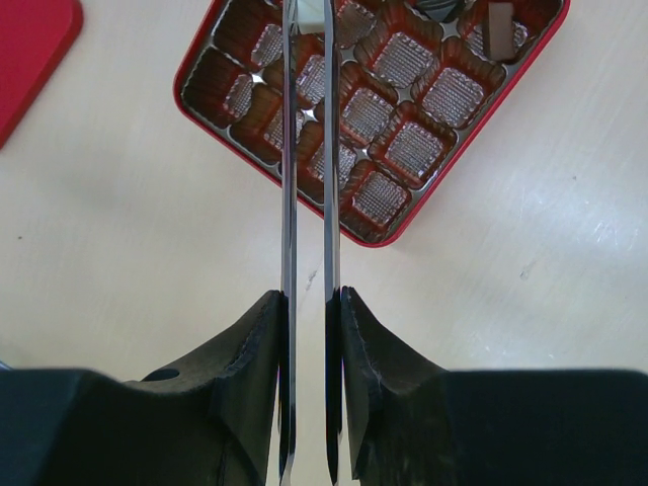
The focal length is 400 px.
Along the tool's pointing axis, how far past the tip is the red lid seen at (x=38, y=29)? 0.288 m from the fingertips.
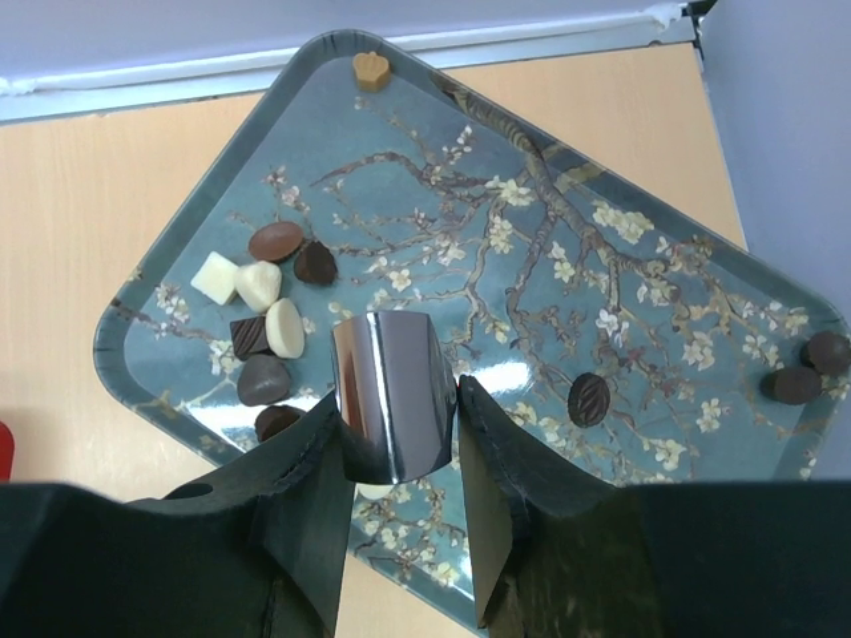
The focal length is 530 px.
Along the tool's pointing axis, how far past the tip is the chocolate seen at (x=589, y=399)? 0.098 m from the fingertips.
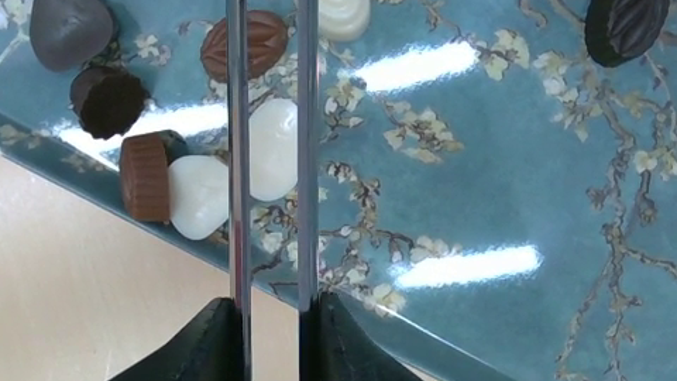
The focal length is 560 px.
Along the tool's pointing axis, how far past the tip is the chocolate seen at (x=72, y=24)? 0.111 m from the fingertips.
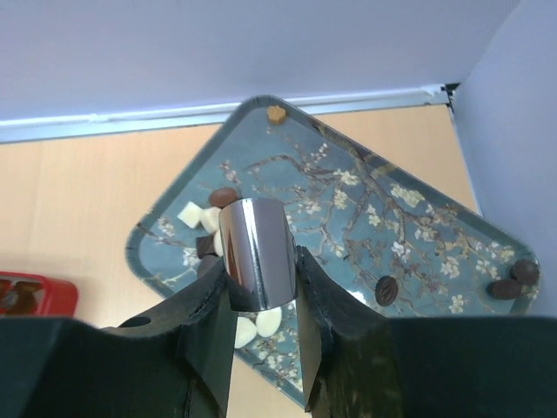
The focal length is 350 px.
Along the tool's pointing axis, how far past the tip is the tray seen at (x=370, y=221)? 0.193 m from the fingertips.
